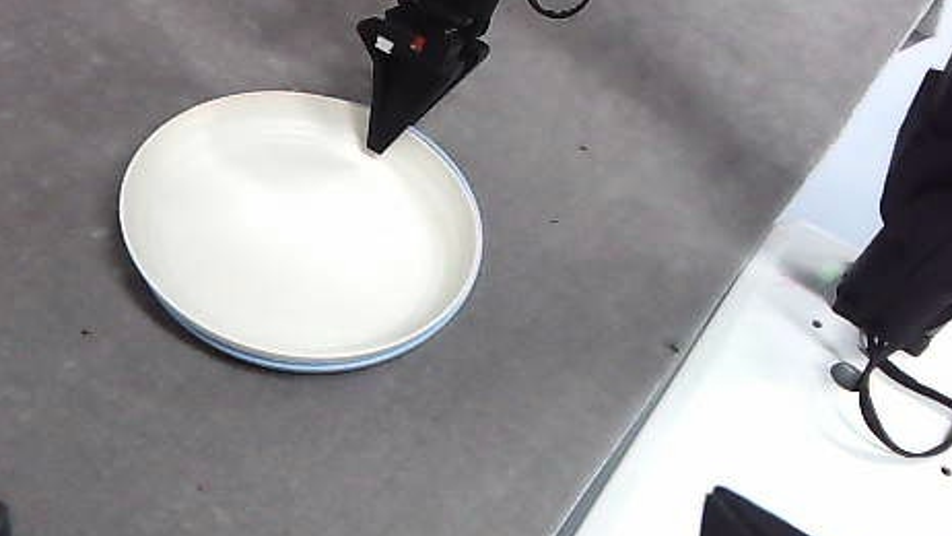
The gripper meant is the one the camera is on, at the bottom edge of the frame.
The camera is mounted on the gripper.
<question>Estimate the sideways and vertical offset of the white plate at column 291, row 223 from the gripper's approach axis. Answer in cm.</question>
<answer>Left 4.1 cm / down 8.2 cm</answer>
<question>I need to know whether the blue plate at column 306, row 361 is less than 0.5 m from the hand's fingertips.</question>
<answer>Yes</answer>
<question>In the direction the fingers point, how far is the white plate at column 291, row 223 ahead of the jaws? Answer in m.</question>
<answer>0.423 m</answer>
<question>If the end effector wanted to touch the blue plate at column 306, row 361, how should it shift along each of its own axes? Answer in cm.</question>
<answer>Left 2.9 cm / down 13.3 cm / forward 34.0 cm</answer>
